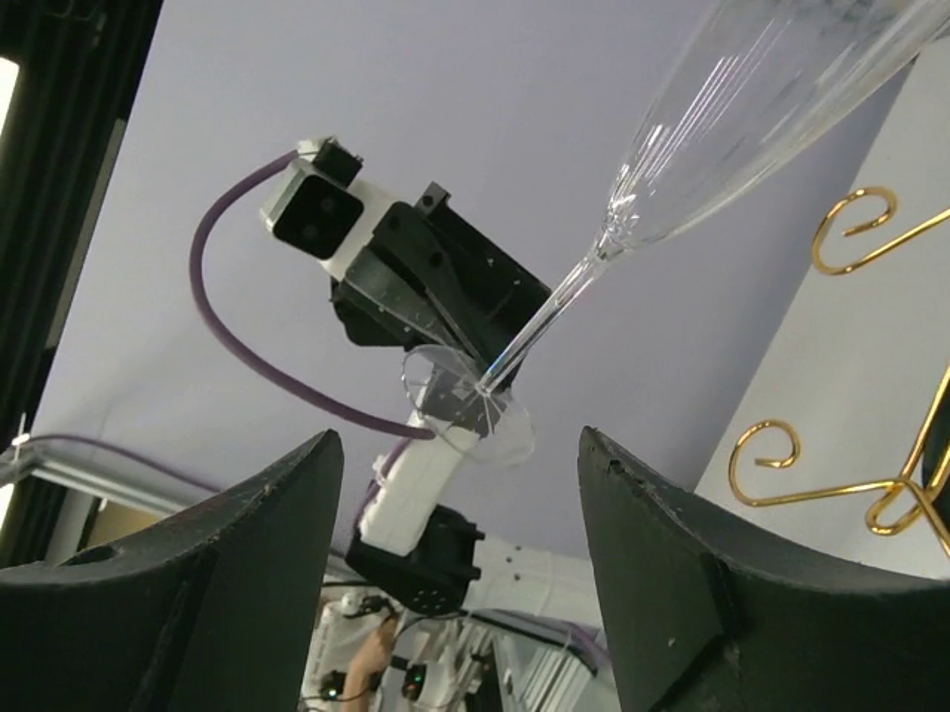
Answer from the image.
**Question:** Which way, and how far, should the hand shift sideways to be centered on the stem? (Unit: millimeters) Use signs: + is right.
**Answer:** 12

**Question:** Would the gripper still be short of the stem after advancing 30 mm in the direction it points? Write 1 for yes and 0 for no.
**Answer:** 1

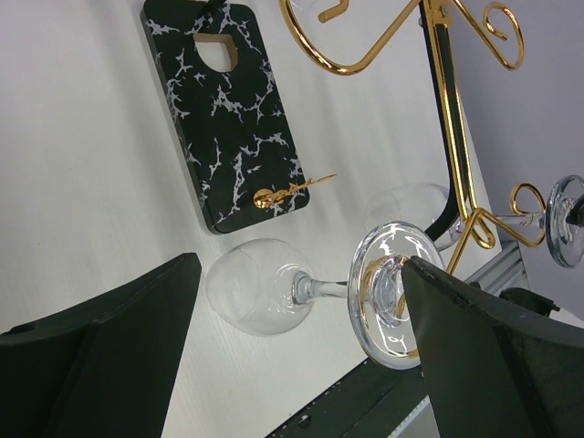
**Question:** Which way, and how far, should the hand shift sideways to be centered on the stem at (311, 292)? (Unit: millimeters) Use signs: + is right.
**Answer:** 9

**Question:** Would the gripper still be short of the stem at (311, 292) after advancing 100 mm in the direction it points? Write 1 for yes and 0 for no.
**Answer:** 0

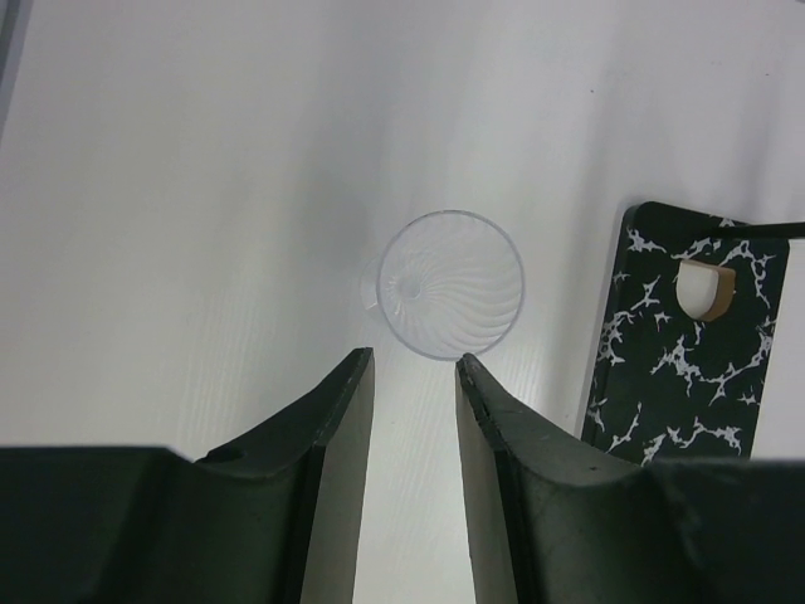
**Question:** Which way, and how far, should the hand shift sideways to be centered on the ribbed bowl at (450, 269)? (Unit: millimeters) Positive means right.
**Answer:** 15

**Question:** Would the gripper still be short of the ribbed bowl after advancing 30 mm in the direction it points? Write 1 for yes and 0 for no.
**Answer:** 1

